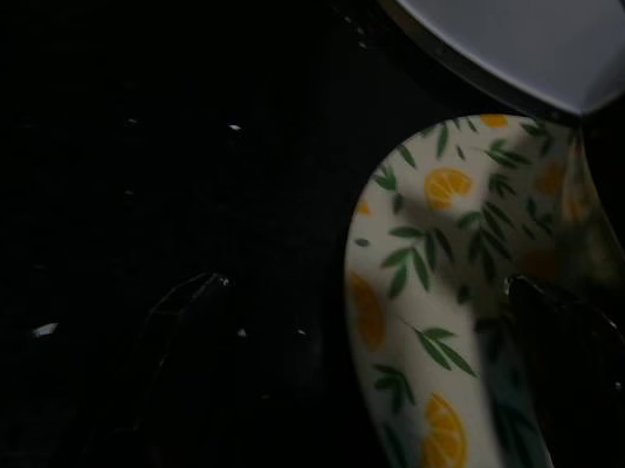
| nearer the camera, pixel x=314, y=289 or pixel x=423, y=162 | pixel x=314, y=289 |
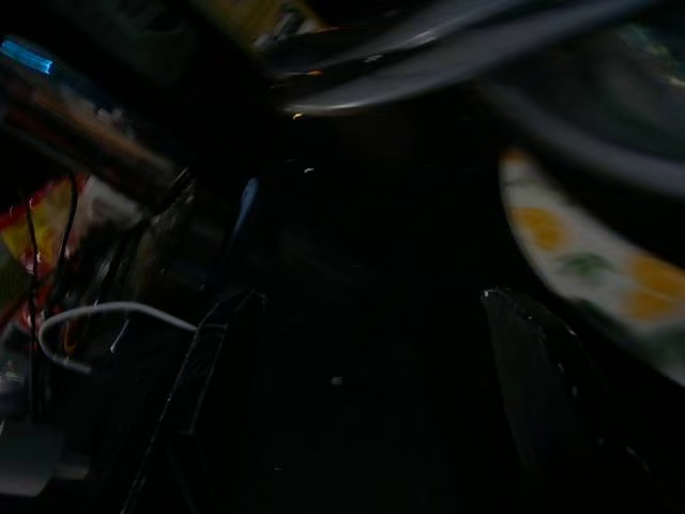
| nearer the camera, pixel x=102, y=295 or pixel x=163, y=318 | pixel x=163, y=318 |
